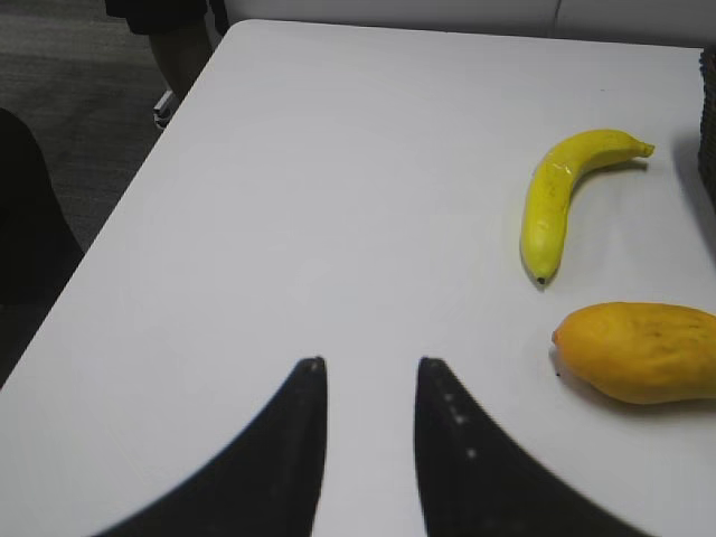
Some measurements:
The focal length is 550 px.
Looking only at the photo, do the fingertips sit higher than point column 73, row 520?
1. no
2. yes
2

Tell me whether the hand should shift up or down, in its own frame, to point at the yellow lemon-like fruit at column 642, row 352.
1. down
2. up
1

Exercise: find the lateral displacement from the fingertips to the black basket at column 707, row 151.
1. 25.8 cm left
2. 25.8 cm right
2

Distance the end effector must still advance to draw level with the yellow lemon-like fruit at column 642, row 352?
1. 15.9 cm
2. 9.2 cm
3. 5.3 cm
1

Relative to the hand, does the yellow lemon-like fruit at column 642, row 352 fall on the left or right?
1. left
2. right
2

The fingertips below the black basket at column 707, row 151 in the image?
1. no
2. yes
2

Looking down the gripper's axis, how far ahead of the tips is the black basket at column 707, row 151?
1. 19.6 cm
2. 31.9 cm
2

